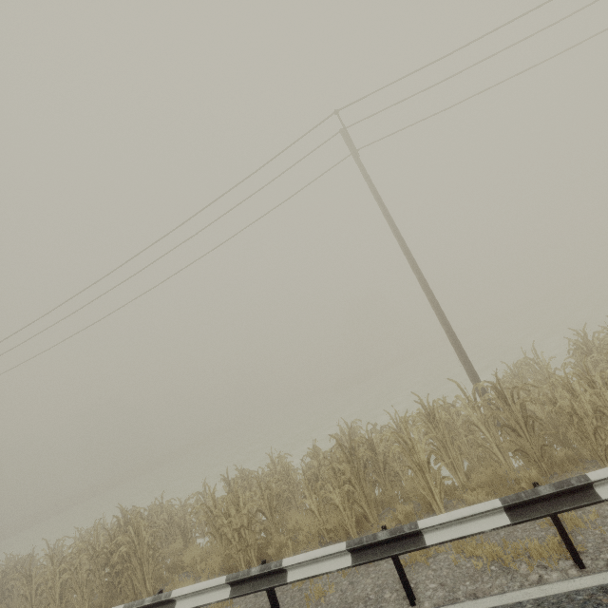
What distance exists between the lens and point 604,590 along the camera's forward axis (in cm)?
304

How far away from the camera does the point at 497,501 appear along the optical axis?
368 centimetres

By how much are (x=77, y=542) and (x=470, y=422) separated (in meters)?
11.8

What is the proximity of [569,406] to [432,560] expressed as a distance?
341 centimetres

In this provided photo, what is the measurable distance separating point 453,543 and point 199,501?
925cm

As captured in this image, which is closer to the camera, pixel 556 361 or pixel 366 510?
pixel 366 510

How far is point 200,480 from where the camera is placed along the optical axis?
26.0m

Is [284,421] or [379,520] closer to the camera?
[379,520]

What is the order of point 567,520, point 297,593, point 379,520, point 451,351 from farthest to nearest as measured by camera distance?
point 451,351
point 379,520
point 297,593
point 567,520

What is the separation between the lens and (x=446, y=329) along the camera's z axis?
32.9 feet

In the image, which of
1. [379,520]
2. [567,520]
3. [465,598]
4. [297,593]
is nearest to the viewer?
[465,598]

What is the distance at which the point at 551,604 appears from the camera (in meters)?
3.11

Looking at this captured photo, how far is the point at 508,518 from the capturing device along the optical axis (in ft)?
11.9

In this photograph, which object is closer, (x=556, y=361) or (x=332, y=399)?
(x=556, y=361)

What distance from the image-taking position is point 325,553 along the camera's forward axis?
13.6 feet

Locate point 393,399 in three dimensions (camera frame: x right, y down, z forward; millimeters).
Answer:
(7540, 8018, 25531)

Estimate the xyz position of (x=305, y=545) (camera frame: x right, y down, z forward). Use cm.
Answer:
(3, 489, 614)

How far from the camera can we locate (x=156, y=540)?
8453 millimetres

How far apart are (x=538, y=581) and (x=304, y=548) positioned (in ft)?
14.7
